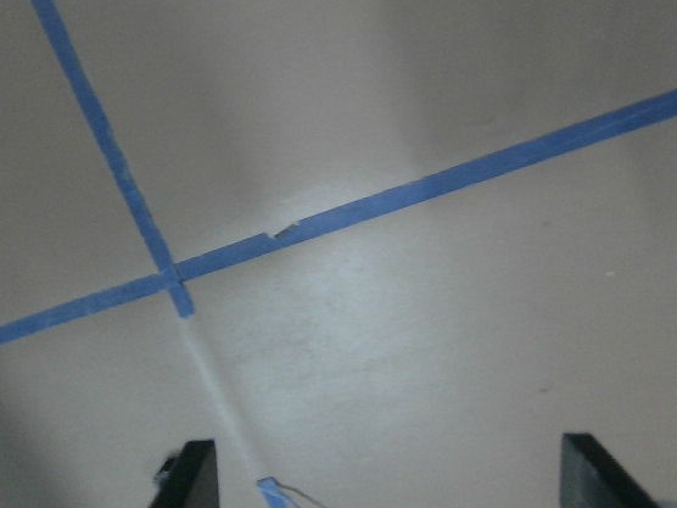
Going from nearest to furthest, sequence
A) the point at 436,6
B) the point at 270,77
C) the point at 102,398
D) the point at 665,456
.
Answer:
the point at 436,6 → the point at 270,77 → the point at 665,456 → the point at 102,398

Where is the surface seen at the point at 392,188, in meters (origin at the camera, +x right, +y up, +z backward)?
(0.024, 0.029, -0.245)

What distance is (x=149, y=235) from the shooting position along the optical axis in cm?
27.3

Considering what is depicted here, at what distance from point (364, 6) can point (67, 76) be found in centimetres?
13.7

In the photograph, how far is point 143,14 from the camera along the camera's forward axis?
0.783 ft

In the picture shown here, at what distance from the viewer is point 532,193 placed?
23.6 centimetres

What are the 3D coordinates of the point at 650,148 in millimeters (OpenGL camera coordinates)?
(124, 42, -222)

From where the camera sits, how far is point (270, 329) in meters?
0.279

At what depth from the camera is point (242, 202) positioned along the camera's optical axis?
26.0cm

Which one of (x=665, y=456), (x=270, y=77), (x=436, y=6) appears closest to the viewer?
(x=436, y=6)

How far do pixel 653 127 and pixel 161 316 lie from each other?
23.7 cm

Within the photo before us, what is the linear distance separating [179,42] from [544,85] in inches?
5.97

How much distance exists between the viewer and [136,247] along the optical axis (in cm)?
27.7

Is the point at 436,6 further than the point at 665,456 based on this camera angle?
No

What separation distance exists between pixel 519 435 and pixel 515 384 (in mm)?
28

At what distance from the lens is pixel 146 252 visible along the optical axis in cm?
27.7

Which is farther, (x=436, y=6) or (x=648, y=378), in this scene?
(x=648, y=378)

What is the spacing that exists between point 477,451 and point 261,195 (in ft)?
0.540

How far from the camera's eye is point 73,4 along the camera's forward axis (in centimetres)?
24.2

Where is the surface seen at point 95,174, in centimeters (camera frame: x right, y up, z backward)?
(-11.5, 3.7, -26.8)

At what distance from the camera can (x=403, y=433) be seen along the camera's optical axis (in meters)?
0.286

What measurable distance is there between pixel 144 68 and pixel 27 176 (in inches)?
3.29

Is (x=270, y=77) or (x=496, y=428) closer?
(x=270, y=77)
